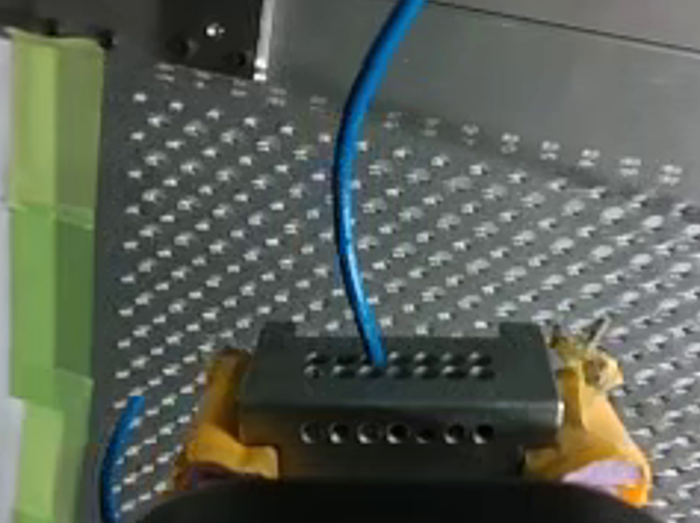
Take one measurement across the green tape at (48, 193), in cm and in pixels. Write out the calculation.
Physical span ≈ 5.0 cm
Edge pixels: (9, 354), (89, 356)
Span in pixels = √((89 − 9)² + (356 − 354)²) = 80 px
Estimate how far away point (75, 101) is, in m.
0.46
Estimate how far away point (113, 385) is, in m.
0.53
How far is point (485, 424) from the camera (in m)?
0.12
